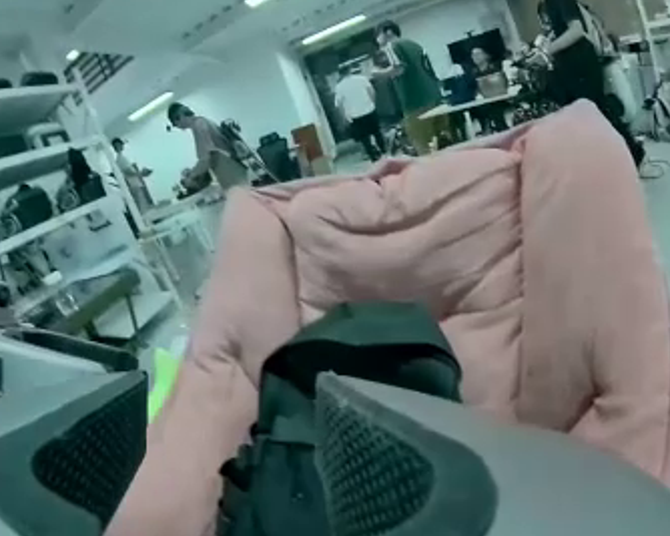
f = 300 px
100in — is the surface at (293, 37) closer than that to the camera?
No

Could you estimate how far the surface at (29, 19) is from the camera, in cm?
114.7cm from the camera.

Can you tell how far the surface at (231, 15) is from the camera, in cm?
Around 303.4cm.

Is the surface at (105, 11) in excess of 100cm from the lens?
Yes

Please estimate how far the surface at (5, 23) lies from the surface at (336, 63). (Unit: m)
Straight line: 5.124m.

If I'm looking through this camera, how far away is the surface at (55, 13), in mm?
I'd estimate 1352mm.

